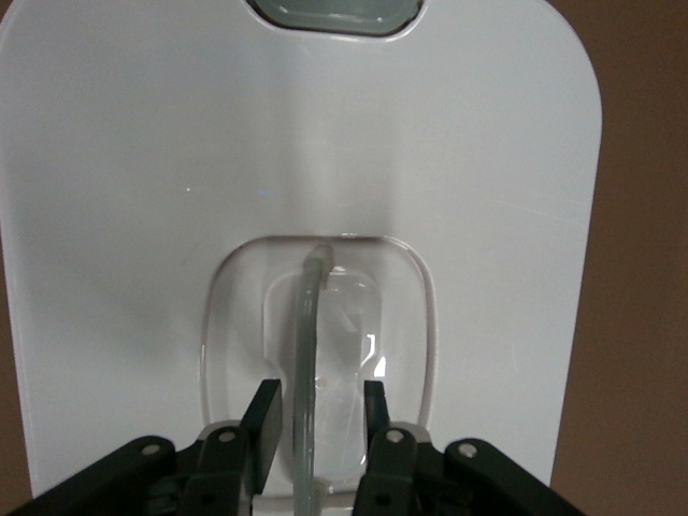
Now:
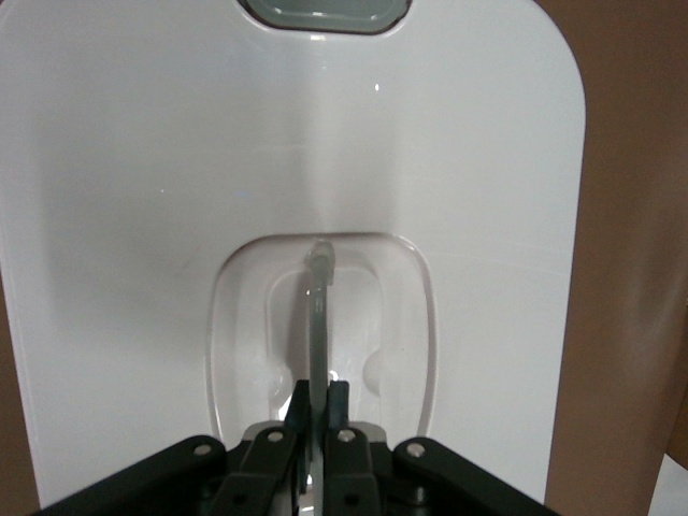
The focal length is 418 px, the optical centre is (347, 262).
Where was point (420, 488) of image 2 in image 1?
on the gripper
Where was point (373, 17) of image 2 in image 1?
moved
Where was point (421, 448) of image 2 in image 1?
on the gripper
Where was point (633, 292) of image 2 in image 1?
out of view
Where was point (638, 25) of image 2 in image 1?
out of view
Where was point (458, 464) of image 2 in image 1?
on the gripper
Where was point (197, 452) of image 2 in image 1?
on the gripper
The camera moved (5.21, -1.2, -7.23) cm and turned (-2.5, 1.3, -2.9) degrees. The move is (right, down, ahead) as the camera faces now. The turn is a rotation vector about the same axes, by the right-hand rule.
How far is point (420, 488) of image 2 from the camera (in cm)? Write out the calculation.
Match in image 1: it moves with the camera, so can't triangulate
Depth by eye ≈ 10.5 cm
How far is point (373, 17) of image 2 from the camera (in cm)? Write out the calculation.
Match in image 1: it moved, so can't triangulate
Depth by eye ≈ 15.0 cm
